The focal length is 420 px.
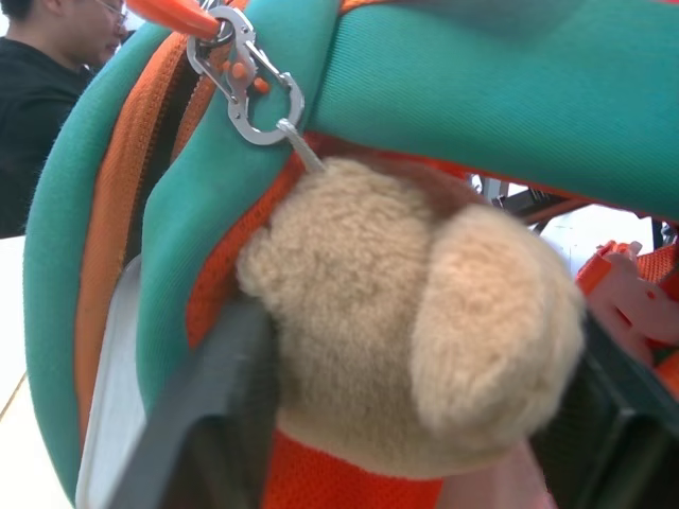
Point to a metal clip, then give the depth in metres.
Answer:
(245,83), 0.083 metres

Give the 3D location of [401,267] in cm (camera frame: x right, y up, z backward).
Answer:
(1.1, -0.2, -7.2)

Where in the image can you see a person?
(41, 95)

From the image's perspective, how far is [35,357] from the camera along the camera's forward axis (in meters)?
0.110

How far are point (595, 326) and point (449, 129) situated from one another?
0.043 meters

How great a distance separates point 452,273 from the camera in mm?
67

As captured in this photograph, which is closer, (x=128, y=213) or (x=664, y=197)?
(x=664, y=197)

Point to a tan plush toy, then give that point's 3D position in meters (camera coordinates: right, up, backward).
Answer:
(415,317), at (0.013, -0.010, -0.070)

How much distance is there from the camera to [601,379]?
0.203 feet

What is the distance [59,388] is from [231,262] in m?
0.068

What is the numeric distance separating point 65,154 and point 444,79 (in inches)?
3.48

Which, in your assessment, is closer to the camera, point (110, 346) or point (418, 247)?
point (418, 247)

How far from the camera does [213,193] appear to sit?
0.269ft

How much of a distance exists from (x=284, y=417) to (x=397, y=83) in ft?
0.222

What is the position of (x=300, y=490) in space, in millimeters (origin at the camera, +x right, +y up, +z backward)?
(-9, -56, -99)

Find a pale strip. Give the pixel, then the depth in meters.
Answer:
(111,392), 0.099 meters

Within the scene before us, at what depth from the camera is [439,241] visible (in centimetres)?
7.3

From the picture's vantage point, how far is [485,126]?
77 mm

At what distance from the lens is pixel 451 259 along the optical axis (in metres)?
0.068

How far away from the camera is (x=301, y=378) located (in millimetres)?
77

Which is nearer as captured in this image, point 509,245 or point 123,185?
point 509,245
